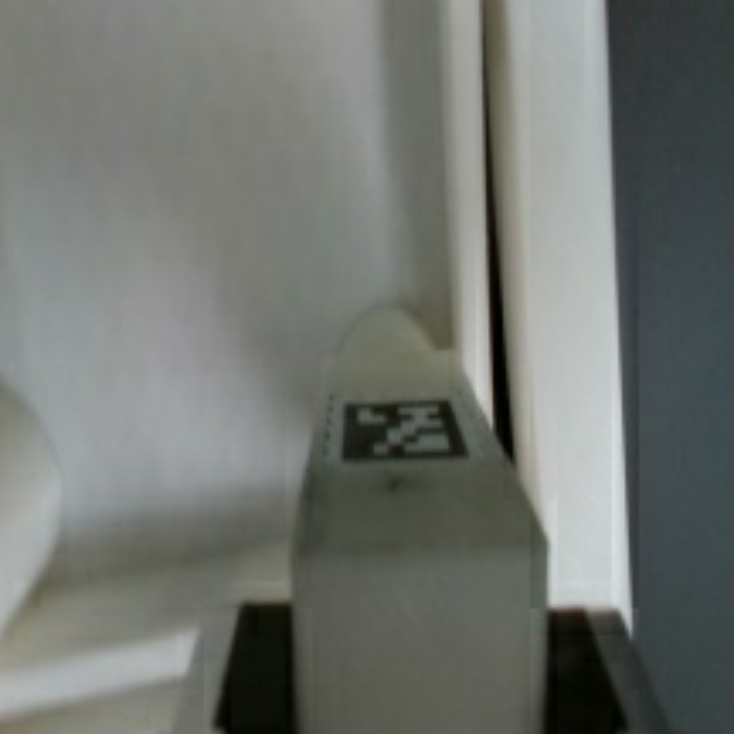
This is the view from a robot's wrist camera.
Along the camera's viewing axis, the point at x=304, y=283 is 14.9 cm out.
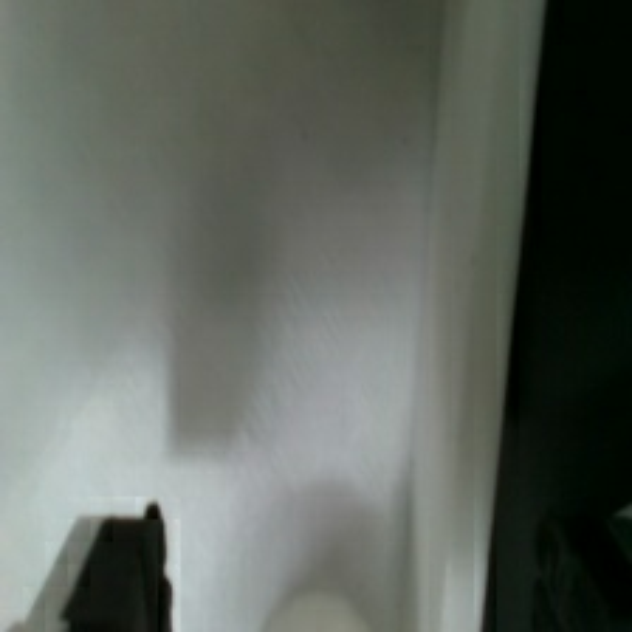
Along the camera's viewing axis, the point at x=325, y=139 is 8.8 cm out.
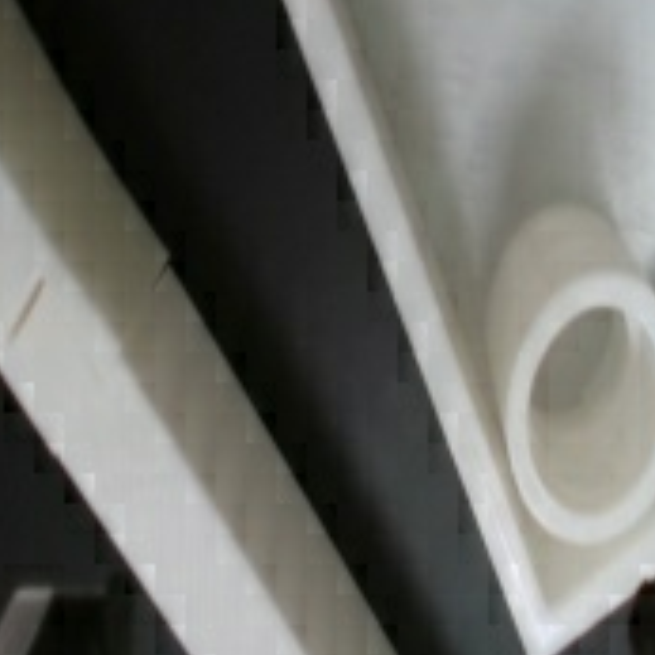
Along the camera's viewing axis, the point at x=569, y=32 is 12.1 cm out.
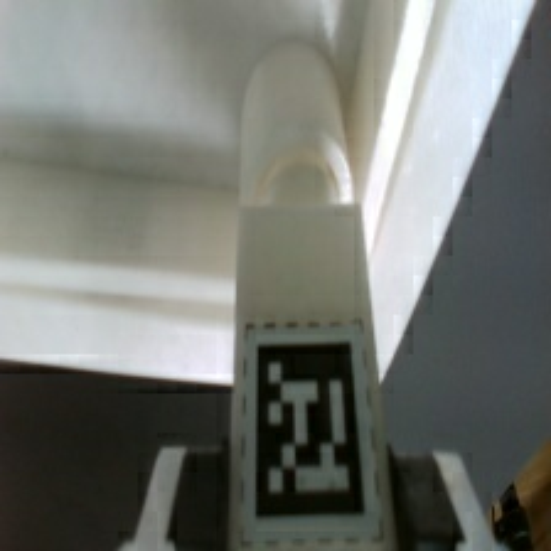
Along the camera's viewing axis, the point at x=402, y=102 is 10.1 cm out.
